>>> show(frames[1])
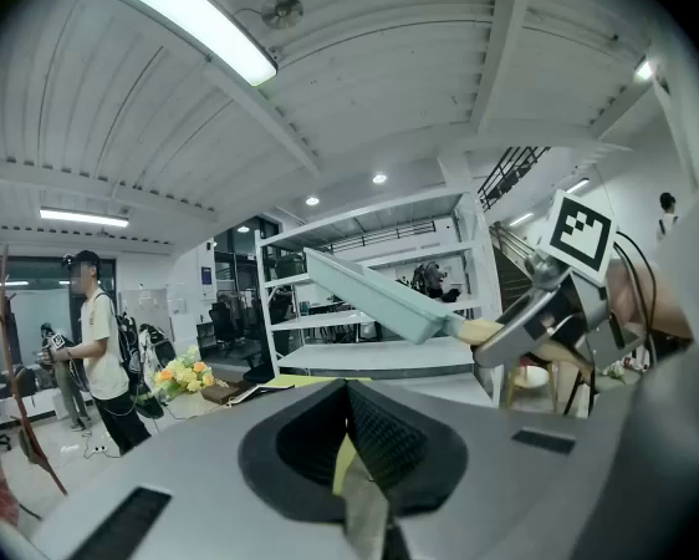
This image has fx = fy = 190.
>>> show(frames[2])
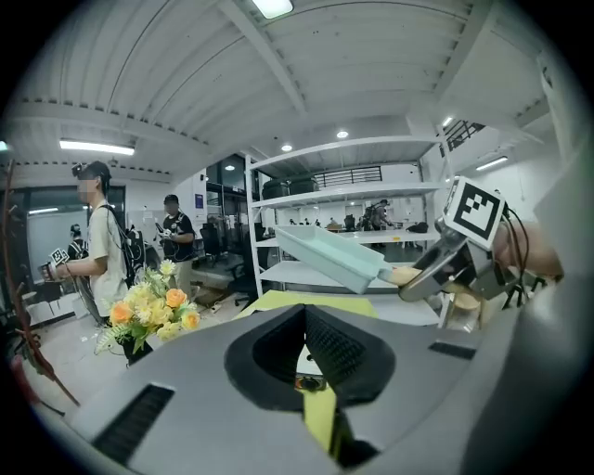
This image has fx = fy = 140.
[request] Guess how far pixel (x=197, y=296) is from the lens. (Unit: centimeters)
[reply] Roughly 202 centimeters
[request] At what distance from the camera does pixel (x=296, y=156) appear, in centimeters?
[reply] Roughly 119 centimeters
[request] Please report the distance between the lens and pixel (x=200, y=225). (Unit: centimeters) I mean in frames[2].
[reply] Roughly 375 centimeters
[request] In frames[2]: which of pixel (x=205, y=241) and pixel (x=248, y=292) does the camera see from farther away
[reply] Pixel (x=205, y=241)
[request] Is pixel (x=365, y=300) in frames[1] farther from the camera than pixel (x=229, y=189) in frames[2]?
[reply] No
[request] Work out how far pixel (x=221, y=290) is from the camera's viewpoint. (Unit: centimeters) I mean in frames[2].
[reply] Roughly 221 centimeters
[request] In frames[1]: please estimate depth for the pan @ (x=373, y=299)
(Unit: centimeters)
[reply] Roughly 19 centimeters
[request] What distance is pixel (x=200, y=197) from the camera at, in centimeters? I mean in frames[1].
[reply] Roughly 211 centimeters
